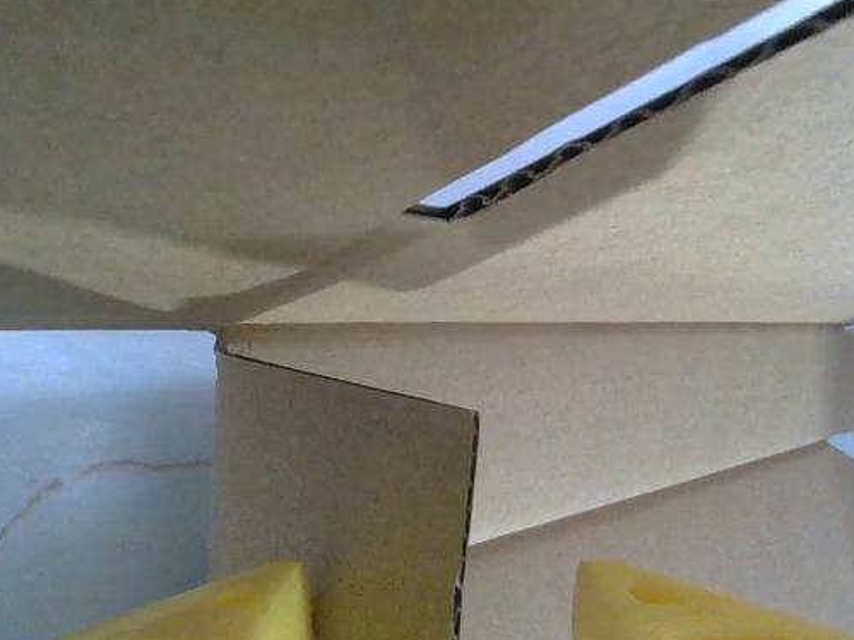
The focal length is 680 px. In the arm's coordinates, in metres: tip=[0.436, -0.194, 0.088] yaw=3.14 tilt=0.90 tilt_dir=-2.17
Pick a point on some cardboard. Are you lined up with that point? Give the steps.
Cardboard: pixel (599, 414)
Going straight down, the gripper lands at: (443, 595)
Error right in the picture ≈ 0.090 m
Error up in the picture ≈ 0.038 m
Picture right, in the arm's axes = (cos(yaw), sin(yaw)) = (cos(3.14), sin(3.14)) = (-1.000, 0.002)
Picture up, in the arm's axes = (-sin(yaw), cos(yaw)) = (-0.002, -1.000)
Move = error right × picture right + error up × picture up = 0.090 × (-1.000, 0.002) + 0.038 × (-0.002, -1.000) = (-0.090, -0.038) m
New position = tip + move = (0.436, -0.194) + (-0.090, -0.038) = (0.346, -0.232) m
Length of the move = √((-0.090)² + (-0.038)²) = 0.098 m
Lined up (within 0.02 m)? 0.098 ≥ 0.02, so no
